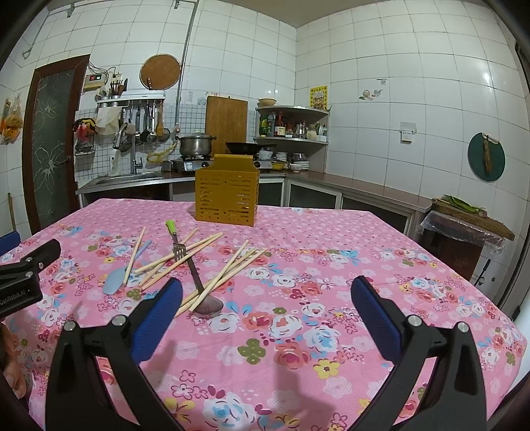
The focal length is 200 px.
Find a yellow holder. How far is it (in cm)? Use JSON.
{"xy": [227, 197], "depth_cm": 48.3}
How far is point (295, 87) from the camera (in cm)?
209.9
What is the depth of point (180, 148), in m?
1.346
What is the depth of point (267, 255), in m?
0.365
